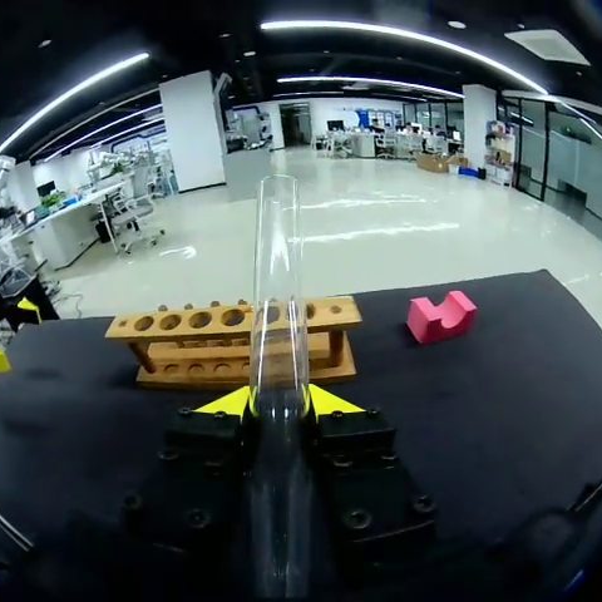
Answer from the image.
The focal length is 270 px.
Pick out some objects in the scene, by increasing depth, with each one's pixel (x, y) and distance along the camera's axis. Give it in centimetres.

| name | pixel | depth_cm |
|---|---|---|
| pink U-shaped block | [427, 321] | 26.3 |
| wooden test tube rack | [190, 348] | 28.6 |
| white office chair | [129, 223] | 273.0 |
| cardboard box | [434, 163] | 470.8 |
| white office chair | [415, 142] | 530.9 |
| white office chair | [400, 142] | 545.0 |
| white desk | [364, 146] | 556.9 |
| white office chair | [385, 143] | 559.1 |
| white office chair | [330, 139] | 560.5 |
| white office chair | [340, 143] | 563.4 |
| white office chair | [319, 142] | 574.4 |

